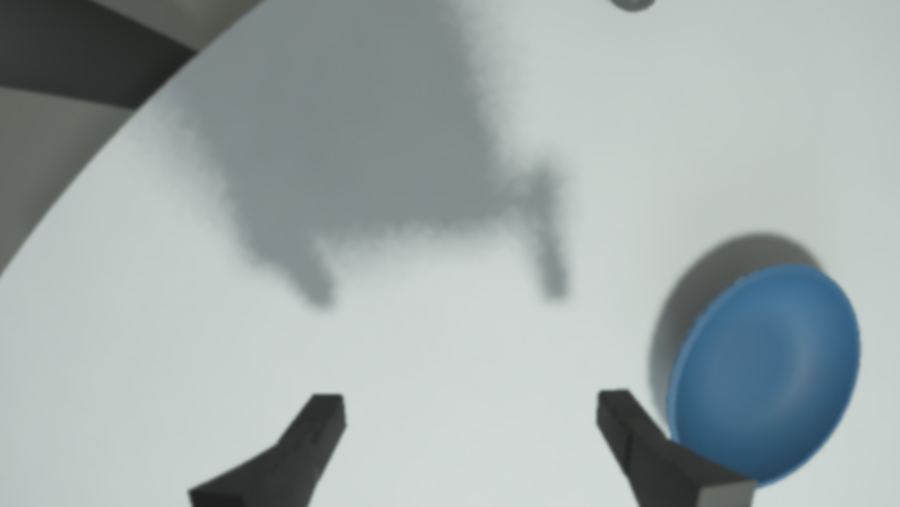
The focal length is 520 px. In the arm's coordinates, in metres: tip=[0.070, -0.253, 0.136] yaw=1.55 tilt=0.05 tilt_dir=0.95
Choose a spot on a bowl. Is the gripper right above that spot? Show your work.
Bowl: at (767, 372)
Spot straight below the gripper: (463, 342)
Offset right in the image ≈ 0.129 m
Offset up in the image ≈ -0.018 m
Image right, in the arm's axes = (cos(yaw), sin(yaw)) = (cos(1.55), sin(1.55)) = (0.021, 1.000)
Image up, in the arm's axes = (-sin(yaw), cos(yaw)) = (-1.000, 0.021)
Move = offset right × image right + offset up × image up = 0.129 × (0.021, 1.000) + (-0.018) × (-1.000, 0.021) = (0.021, 0.129) m
New position = tip + move = (0.070, -0.253) + (0.021, 0.129) = (0.091, -0.124) m
Distance to move = √(0.021² + 0.129²) = 0.131 m
Lined up (within 0.02 m)? 0.131 ≥ 0.02, so no
